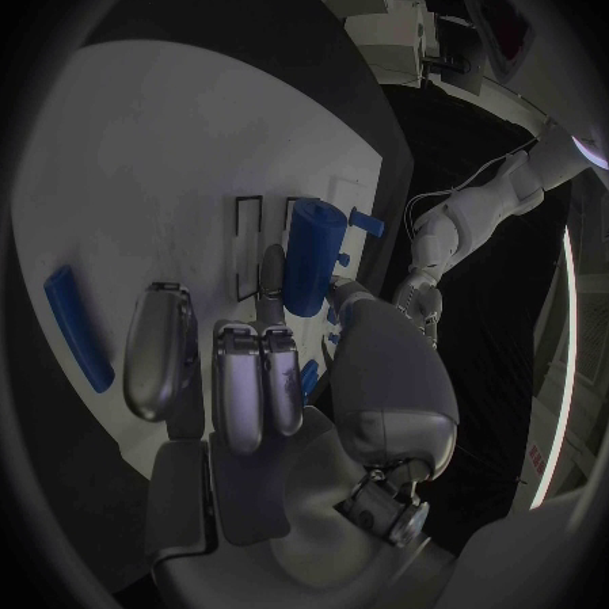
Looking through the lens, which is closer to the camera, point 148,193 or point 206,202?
point 148,193

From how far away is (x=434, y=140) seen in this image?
0.71 m

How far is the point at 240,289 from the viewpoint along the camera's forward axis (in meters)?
0.12

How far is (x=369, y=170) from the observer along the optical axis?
23.2 cm

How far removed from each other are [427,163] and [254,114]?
1189 mm

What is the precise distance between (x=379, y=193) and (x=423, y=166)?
3.017 ft

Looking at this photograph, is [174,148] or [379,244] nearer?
[174,148]

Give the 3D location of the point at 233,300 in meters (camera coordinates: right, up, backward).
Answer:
(-0.053, 0.002, -0.132)

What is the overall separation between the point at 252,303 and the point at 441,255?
360 mm

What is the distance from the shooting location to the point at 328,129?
0.14m

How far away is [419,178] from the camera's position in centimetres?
86.5

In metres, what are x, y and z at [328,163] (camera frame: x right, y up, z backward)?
(0.024, 0.111, -0.158)

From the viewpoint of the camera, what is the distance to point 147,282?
76mm

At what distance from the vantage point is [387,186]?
0.32 metres

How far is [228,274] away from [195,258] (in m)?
0.03

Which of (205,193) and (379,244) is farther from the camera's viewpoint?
(379,244)

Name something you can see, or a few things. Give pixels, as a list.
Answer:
- loose blue bar (77, 326)
- cylinder (311, 254)

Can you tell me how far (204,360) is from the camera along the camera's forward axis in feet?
0.41
